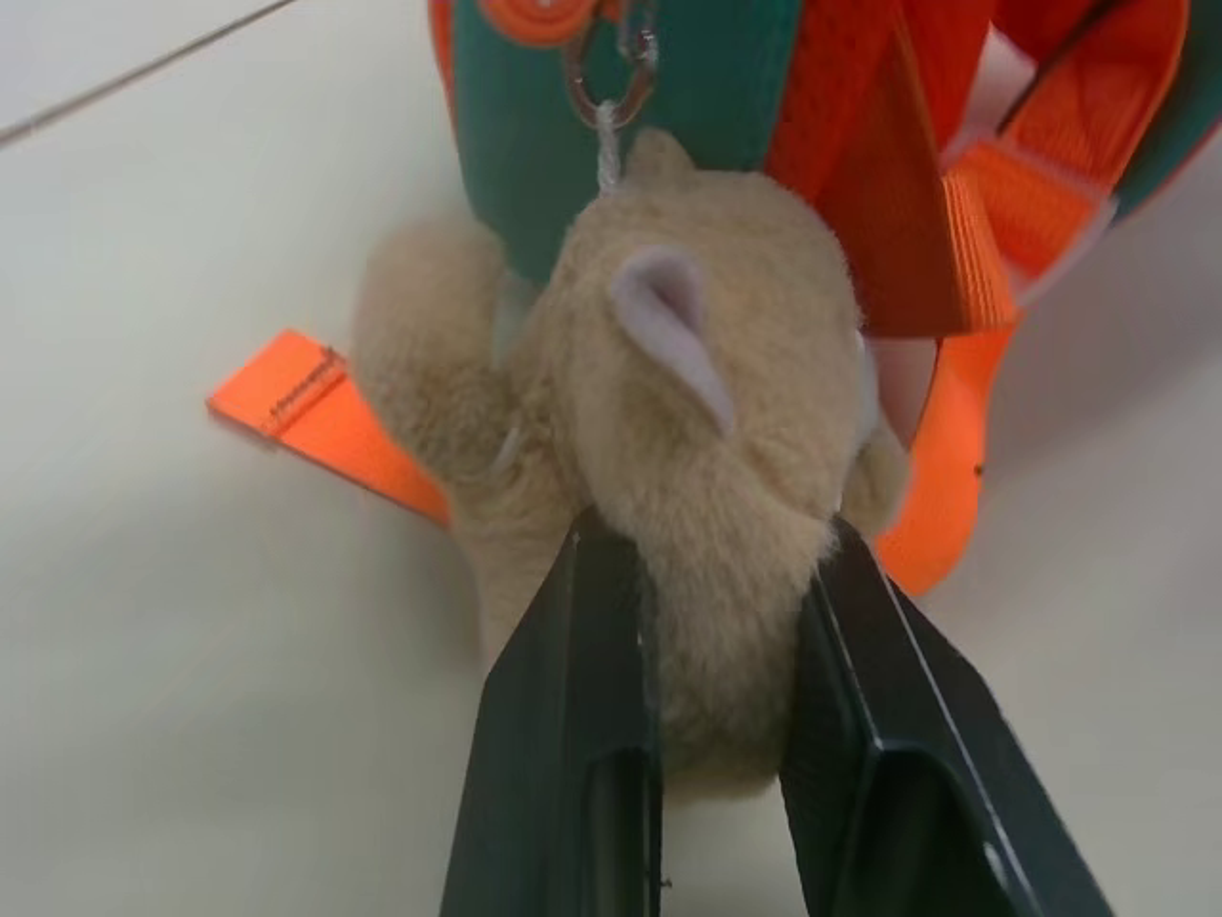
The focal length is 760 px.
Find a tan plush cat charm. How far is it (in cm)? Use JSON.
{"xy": [669, 442], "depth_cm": 7.4}
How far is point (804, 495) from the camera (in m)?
0.074
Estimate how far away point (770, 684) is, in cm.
7.0
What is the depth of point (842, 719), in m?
0.061
